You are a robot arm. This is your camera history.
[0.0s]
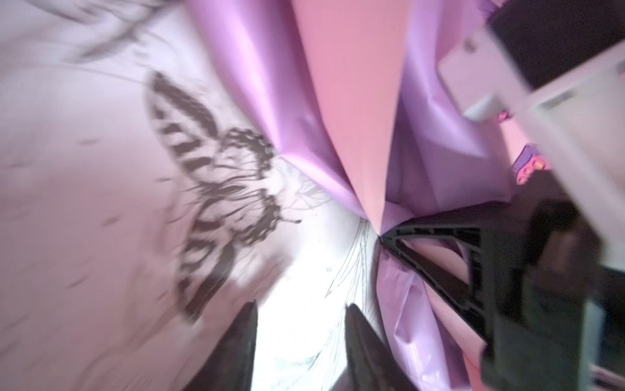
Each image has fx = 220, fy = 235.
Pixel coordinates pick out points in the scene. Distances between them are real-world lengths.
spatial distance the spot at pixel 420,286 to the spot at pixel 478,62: 12.7 cm.
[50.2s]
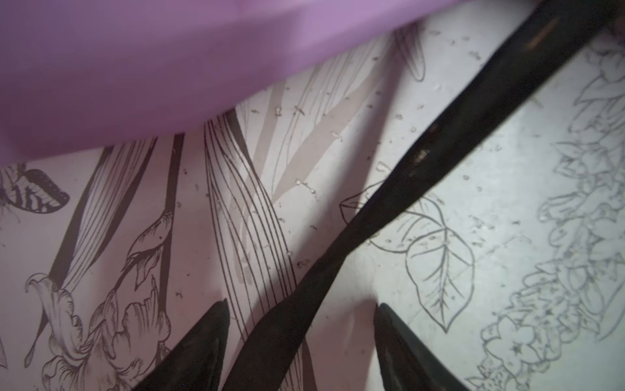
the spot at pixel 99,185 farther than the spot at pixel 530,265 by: 3.4 cm.
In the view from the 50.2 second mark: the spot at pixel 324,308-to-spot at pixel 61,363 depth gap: 3.2 cm.
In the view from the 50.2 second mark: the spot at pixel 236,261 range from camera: 10.7 cm.
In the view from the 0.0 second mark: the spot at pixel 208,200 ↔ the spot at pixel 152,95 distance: 4.2 cm.
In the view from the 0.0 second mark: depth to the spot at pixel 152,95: 8.2 cm.
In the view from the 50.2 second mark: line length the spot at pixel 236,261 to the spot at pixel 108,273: 7.7 cm.
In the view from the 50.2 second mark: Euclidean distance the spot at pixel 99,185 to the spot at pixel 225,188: 7.4 cm.
